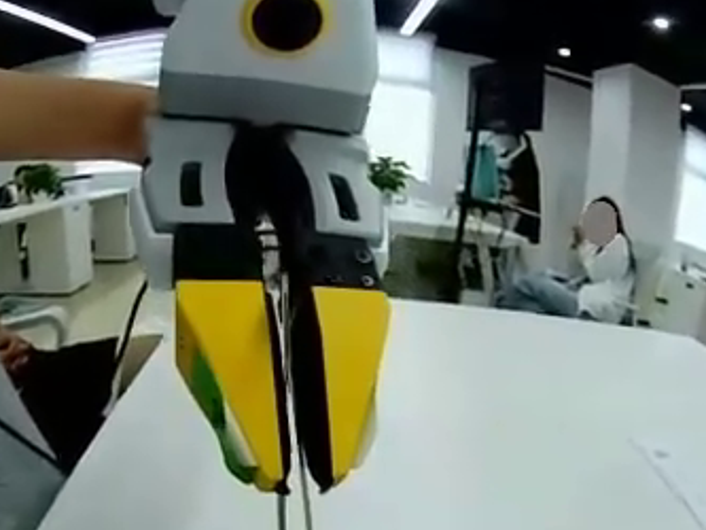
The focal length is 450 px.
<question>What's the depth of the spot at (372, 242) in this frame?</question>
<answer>Maybe 13.3 cm.</answer>
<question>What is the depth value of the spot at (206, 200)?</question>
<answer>It's about 12.2 cm away.</answer>
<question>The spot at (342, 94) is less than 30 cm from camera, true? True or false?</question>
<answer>true</answer>
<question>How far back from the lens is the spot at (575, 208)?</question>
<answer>I'd estimate 426.8 cm.</answer>
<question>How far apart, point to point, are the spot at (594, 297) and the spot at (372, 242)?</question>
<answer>Approximately 227.5 cm.</answer>
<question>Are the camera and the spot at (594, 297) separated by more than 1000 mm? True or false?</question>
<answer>true</answer>
